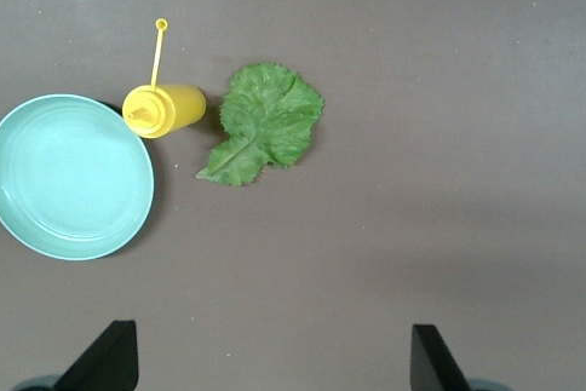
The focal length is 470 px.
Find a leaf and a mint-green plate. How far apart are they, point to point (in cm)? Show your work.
Leaf: at (270, 110), depth ≈ 54.3 cm
Mint-green plate: at (68, 171), depth ≈ 55.9 cm
Gap across the image ≈ 25.4 cm
Depth gap = 55.9 − 54.3 = 1.6 cm
Total distance = √(gap across the image² + depth gap²) = √(25.4² + 1.6²) = 25.5 cm
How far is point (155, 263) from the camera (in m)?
0.585
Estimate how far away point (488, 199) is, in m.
0.569
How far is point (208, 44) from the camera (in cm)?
54.5
